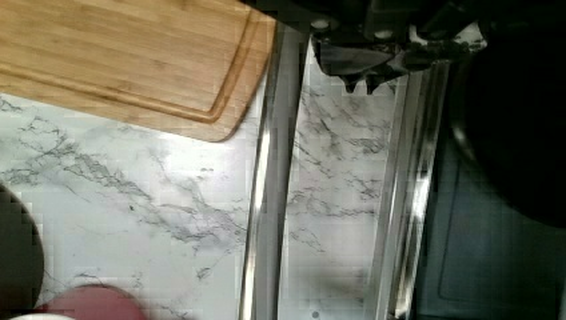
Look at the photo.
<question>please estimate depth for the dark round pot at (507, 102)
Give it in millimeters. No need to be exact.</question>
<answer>283</answer>
